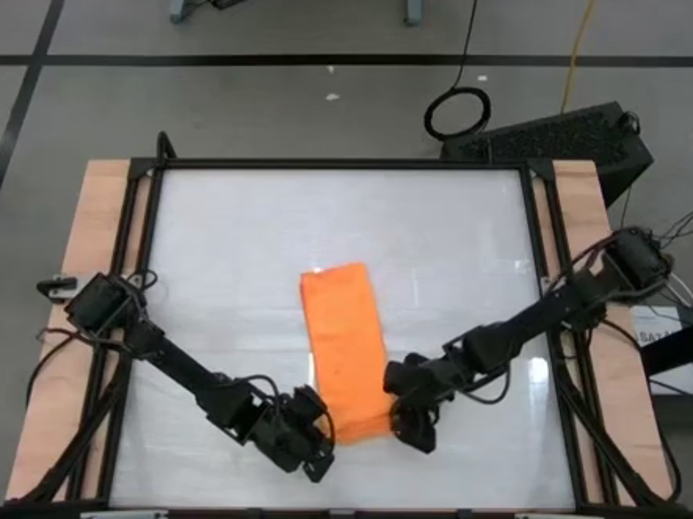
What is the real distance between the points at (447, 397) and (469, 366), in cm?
7.2
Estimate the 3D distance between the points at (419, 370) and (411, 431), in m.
0.118
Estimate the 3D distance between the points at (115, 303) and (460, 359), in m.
0.513
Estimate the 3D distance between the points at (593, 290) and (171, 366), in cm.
57.8
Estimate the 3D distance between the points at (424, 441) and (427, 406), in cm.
6.1
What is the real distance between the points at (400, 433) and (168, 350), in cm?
39.2
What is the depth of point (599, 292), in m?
0.654
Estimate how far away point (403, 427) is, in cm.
81.0
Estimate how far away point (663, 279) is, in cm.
65.4
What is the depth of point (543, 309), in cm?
70.1
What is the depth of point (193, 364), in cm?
71.4
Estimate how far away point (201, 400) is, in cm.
73.0
